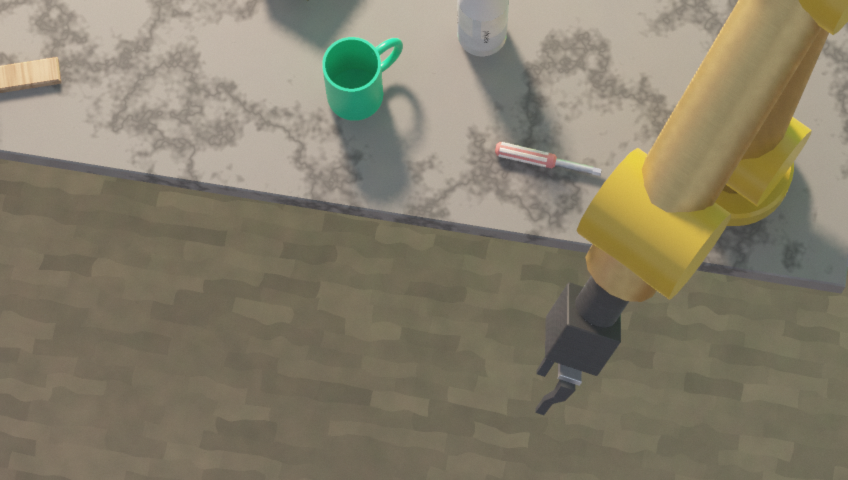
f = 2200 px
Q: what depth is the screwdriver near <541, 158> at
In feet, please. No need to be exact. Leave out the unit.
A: 8
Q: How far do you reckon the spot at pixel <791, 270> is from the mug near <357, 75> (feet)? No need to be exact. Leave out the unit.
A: 2
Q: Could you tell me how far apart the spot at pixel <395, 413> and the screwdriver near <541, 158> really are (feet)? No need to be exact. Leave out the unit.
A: 3
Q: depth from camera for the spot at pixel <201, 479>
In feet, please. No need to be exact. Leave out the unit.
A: 11
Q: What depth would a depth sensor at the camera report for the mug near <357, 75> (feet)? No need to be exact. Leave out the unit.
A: 8
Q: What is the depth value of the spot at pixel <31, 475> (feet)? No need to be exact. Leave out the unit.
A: 11
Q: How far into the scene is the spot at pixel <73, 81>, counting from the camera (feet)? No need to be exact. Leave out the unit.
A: 8
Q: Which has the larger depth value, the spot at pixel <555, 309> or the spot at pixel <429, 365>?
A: spot at pixel <429, 365>
